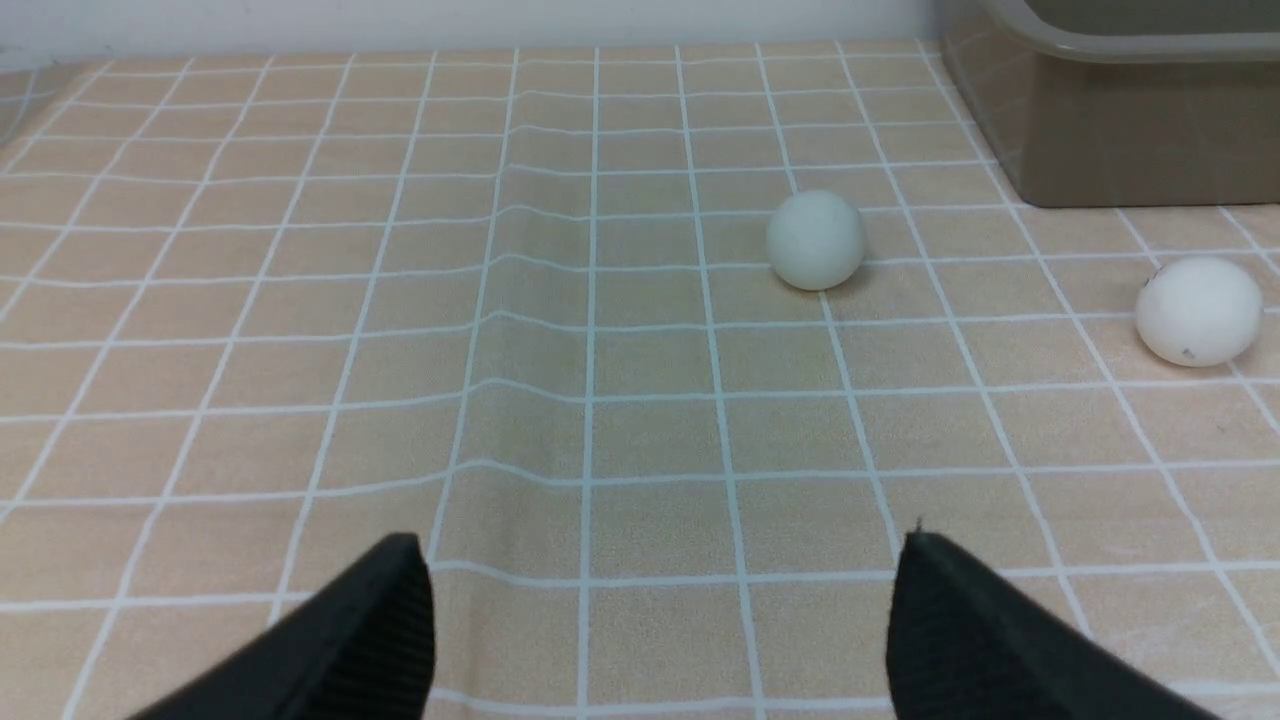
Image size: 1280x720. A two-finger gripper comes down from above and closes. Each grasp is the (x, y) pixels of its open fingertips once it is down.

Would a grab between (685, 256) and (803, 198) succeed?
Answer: No

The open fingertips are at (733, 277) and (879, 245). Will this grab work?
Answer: Yes

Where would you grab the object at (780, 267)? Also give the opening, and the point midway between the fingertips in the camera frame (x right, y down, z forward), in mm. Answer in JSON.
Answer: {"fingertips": [[737, 256], [888, 276]], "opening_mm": 61, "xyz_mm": [69, -43, 370]}

